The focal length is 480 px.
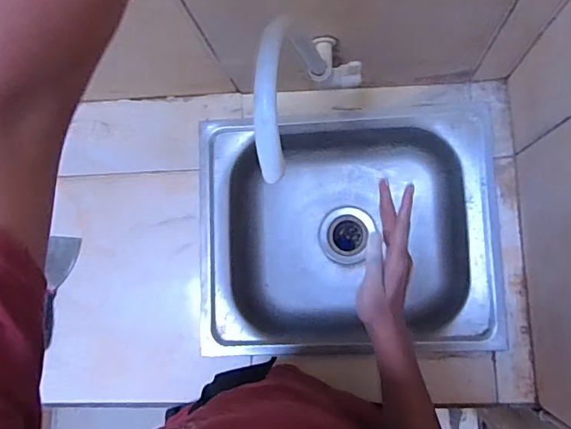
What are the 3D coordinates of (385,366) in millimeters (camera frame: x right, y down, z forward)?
(115, 175, 549)

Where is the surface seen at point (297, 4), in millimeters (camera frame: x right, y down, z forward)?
(16, -285, 653)

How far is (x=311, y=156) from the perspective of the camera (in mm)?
943

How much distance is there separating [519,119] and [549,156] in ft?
0.381

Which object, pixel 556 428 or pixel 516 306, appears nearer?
pixel 556 428

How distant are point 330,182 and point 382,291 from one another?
0.435 m

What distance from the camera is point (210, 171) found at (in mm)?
848

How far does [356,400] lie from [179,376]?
1.162ft

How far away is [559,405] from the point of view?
26.47 inches

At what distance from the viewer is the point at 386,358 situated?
0.548m

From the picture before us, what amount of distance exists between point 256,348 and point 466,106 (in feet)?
1.796

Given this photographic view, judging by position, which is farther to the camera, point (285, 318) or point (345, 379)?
point (285, 318)

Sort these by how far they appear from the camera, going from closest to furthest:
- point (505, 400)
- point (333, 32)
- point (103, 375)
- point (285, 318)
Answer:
point (333, 32) < point (505, 400) < point (103, 375) < point (285, 318)

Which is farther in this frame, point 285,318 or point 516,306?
point 285,318

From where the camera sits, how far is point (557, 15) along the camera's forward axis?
23.84 inches

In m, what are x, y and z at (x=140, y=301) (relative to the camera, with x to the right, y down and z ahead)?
(-0.252, 0.153, 0.854)

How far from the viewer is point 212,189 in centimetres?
84.8

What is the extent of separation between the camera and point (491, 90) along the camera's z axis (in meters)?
0.810

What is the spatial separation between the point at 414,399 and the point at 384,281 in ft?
0.452

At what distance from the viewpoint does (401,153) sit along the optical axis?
0.925 metres

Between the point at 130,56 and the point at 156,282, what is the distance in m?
0.389

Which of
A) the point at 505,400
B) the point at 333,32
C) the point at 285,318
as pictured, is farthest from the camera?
the point at 285,318

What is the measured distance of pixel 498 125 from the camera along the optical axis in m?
0.798
